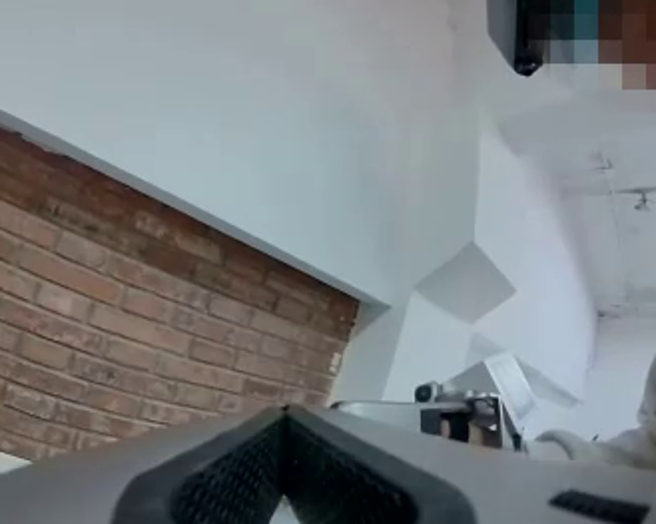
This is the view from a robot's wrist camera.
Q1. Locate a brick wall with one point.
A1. (44, 299)

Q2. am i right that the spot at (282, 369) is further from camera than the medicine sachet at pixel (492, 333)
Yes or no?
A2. Not in frame.

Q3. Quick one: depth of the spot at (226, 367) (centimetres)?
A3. 71.6

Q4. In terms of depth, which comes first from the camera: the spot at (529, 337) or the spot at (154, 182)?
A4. spot at (154, 182)

